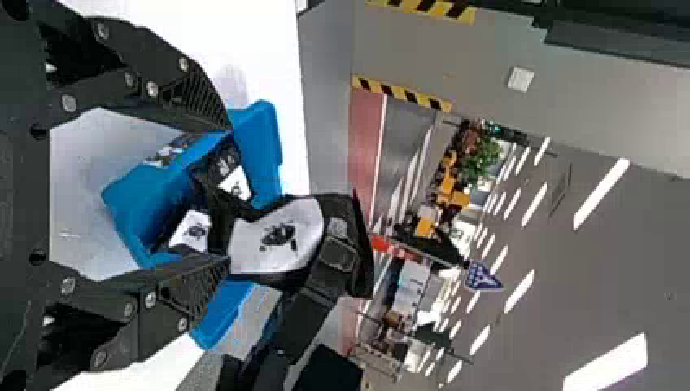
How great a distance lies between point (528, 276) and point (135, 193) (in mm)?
6335

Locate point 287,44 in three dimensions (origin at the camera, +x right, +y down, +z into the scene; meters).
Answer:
(-0.093, -0.238, 0.559)

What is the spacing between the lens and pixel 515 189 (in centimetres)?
921.7

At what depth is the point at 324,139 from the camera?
2702 millimetres

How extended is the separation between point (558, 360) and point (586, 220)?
70.36 inches

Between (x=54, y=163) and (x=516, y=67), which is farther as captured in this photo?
(x=516, y=67)

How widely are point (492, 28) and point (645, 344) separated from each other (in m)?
2.462

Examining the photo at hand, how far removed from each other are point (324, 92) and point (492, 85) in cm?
109.8

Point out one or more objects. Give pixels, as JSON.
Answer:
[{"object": "held packet", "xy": [277, 237]}]

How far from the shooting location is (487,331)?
20.862 feet

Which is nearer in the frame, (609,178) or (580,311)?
(580,311)

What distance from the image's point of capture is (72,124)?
316mm

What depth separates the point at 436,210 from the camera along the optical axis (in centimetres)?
950.2

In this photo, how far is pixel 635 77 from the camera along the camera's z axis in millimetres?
1867

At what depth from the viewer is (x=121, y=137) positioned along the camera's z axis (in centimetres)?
36.0

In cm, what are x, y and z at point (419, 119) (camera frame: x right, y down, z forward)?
(117.1, -118.5, 560.6)

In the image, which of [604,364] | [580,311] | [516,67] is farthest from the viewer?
[580,311]

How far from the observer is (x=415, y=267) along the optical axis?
903.9 centimetres
